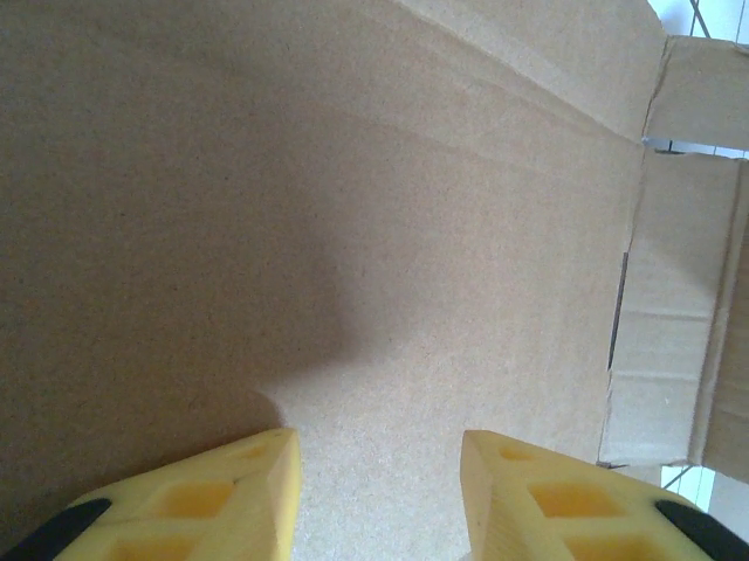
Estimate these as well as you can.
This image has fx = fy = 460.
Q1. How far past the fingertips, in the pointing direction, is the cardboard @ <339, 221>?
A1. About 0.027 m

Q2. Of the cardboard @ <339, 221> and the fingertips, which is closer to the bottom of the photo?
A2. The fingertips

